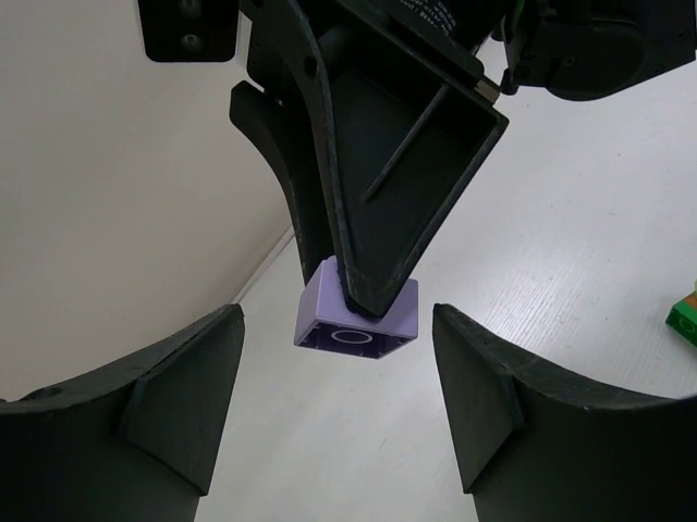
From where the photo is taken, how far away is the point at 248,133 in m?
0.20

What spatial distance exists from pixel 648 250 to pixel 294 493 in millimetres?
420

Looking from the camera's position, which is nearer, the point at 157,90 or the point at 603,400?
the point at 603,400

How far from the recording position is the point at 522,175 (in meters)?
0.52

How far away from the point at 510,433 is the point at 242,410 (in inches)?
17.79

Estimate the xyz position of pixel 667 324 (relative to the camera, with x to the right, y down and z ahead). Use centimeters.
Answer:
(28.0, 5.1, 37.4)

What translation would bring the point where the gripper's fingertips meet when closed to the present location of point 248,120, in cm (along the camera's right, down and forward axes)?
(-4.0, -8.2, 3.9)

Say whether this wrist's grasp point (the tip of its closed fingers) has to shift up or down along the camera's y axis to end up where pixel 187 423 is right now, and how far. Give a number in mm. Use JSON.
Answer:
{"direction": "down", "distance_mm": 21}

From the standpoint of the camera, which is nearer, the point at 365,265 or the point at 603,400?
the point at 603,400

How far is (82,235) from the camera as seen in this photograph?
16.95 inches

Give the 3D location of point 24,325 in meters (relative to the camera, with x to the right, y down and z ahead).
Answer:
(-0.327, 0.059, 0.421)

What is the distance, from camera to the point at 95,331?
0.48m

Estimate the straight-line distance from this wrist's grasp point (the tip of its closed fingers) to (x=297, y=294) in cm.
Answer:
40.1

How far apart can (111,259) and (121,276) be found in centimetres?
2.5

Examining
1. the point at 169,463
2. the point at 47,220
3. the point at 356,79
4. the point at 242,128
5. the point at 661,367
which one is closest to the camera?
the point at 169,463

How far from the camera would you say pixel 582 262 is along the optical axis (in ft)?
1.42

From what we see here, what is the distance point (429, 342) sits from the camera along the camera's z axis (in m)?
0.45

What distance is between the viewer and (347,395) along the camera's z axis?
0.45m

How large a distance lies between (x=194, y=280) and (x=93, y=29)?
291mm

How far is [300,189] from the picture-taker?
0.17 m

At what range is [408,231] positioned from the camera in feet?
0.43

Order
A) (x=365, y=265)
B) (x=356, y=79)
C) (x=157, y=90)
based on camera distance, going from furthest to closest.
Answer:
(x=157, y=90) > (x=356, y=79) > (x=365, y=265)

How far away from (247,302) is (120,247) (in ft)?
0.56

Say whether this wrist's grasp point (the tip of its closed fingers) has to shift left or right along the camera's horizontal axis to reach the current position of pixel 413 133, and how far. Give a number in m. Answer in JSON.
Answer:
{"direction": "right", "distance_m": 0.025}

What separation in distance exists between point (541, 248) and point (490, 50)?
394 mm

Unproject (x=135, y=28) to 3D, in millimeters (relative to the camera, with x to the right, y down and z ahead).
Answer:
(-204, -225, 398)

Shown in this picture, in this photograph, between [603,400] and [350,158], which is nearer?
[603,400]
